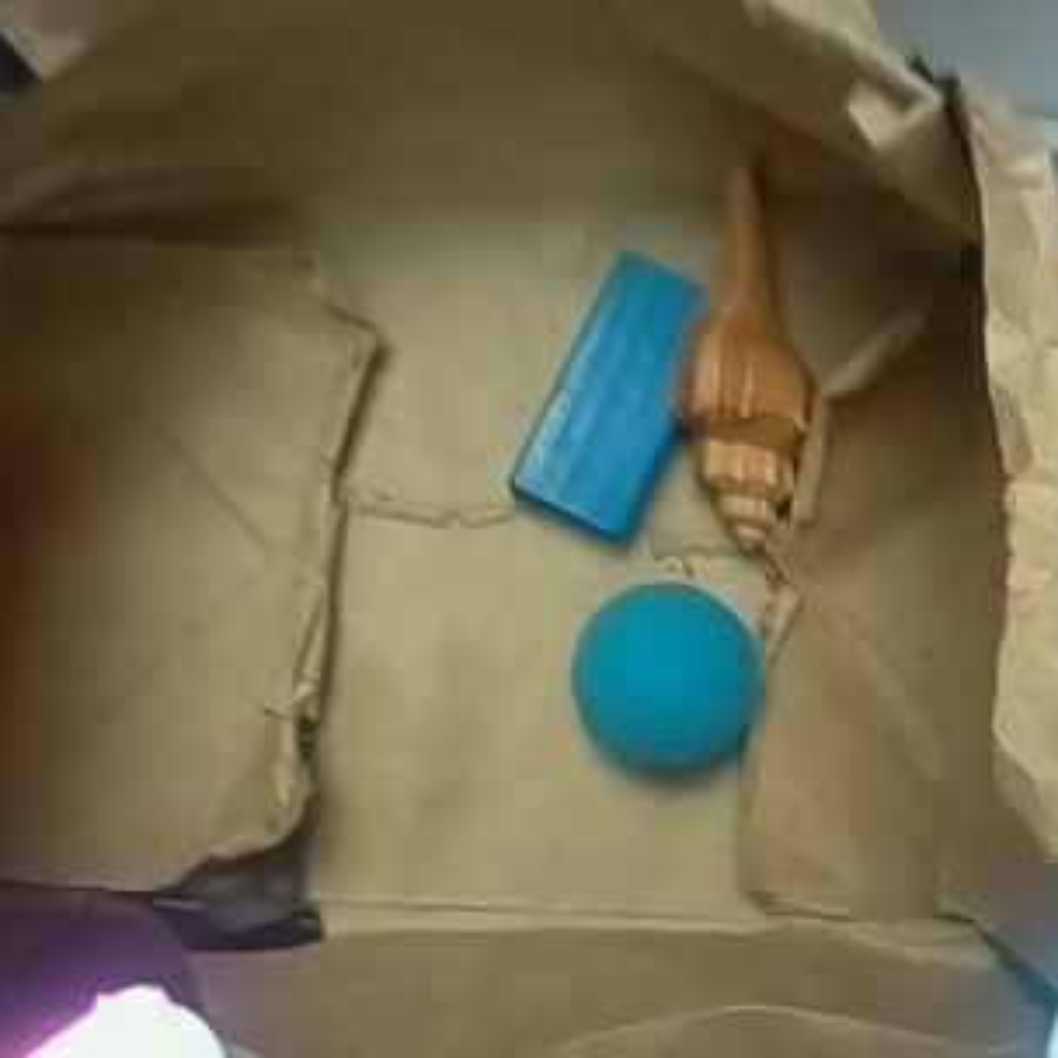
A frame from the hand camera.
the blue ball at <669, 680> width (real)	1.6 inches.
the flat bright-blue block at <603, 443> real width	1.1 inches.
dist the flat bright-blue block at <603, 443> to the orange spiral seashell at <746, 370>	1.4 inches.
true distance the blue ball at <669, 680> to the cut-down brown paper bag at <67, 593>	5.7 inches.
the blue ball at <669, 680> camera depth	9.5 inches.
